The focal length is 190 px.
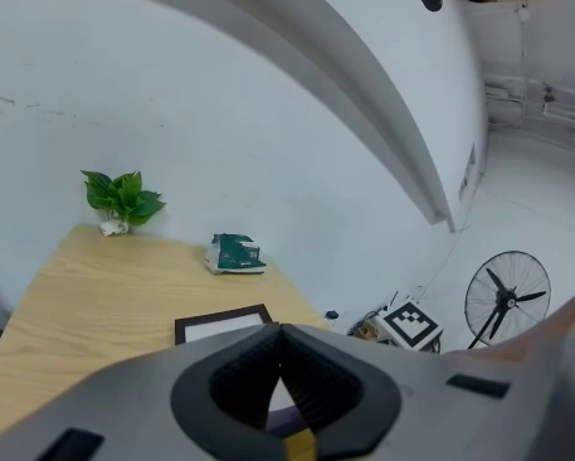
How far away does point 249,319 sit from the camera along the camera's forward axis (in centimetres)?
30.3

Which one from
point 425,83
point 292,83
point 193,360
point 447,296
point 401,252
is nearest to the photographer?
point 193,360

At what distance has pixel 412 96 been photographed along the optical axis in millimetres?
584

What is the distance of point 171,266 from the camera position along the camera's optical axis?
40.6 cm

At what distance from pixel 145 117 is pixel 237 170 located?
0.953ft

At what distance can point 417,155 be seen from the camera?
0.909m

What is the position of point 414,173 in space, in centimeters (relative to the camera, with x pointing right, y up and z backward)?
(84.2, 37.7, -110.5)

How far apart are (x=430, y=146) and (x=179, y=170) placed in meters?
1.104

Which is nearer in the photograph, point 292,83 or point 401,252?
point 292,83

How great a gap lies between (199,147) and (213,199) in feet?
0.509

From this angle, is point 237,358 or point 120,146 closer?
point 237,358

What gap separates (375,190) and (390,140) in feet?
0.894

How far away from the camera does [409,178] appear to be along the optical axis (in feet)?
3.574

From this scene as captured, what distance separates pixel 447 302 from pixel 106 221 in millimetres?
2925

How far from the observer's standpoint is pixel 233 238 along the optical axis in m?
0.524

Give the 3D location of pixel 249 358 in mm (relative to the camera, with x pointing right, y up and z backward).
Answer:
(-17, -58, -76)

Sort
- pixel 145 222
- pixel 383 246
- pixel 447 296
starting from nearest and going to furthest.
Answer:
1. pixel 145 222
2. pixel 383 246
3. pixel 447 296

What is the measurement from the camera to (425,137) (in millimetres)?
739

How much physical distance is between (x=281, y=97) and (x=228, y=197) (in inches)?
13.89

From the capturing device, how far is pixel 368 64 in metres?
0.482

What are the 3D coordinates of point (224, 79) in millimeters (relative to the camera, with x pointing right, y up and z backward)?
(-167, 409, -419)

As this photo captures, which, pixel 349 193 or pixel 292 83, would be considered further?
pixel 349 193

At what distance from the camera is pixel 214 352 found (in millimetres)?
71
